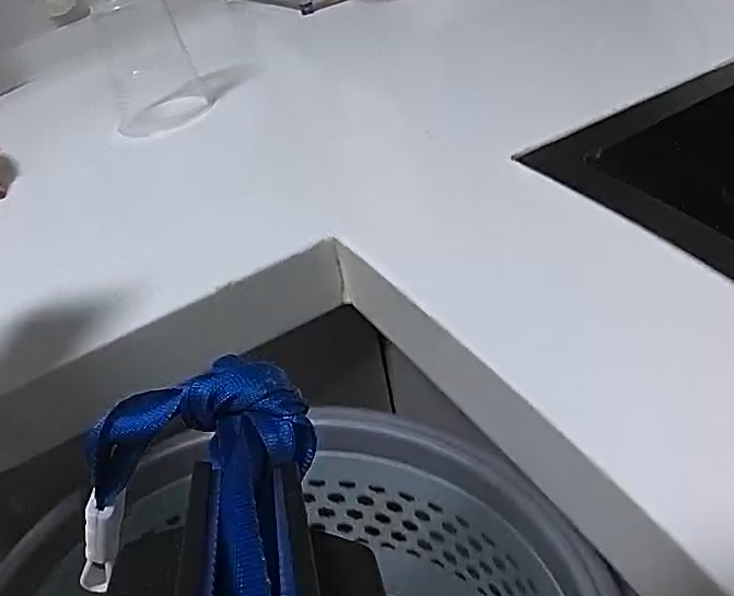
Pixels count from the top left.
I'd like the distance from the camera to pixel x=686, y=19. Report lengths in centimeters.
Its depth is about 45.2 centimeters.
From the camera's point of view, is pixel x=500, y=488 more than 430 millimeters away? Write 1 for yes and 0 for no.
0
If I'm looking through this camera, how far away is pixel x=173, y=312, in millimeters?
Pixel x=173, y=312 sits about 262 millimeters away.
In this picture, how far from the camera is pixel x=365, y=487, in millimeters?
Roughly 304 millimeters from the viewpoint.
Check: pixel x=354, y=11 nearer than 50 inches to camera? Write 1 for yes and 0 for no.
1
